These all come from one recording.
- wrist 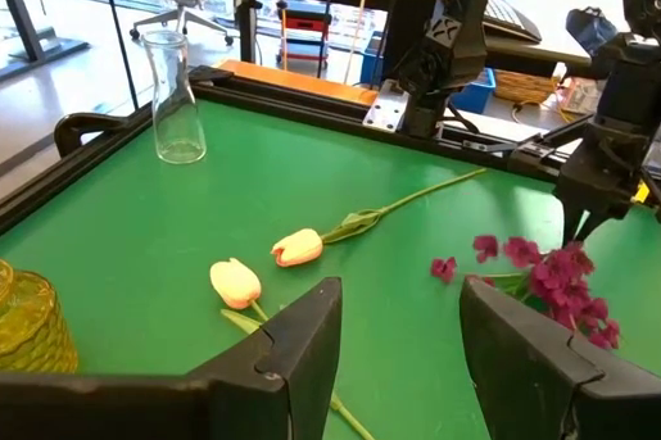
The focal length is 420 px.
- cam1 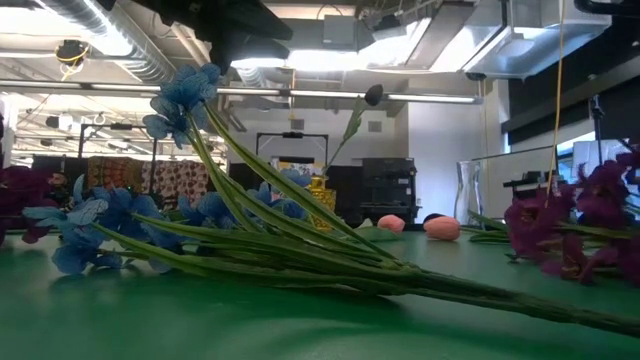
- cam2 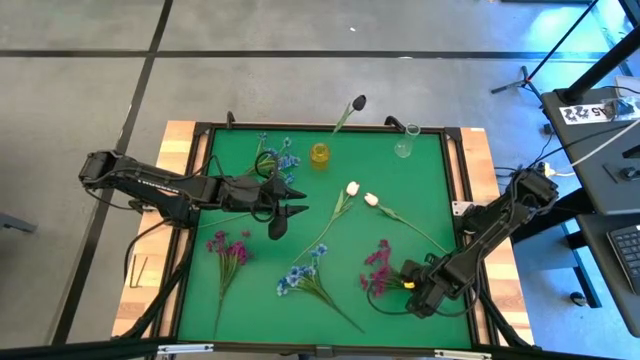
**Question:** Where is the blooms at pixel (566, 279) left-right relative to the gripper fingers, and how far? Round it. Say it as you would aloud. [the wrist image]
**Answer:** seventeen centimetres right

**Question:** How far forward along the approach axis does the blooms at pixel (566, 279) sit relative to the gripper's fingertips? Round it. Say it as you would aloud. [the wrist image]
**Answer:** twenty-three centimetres

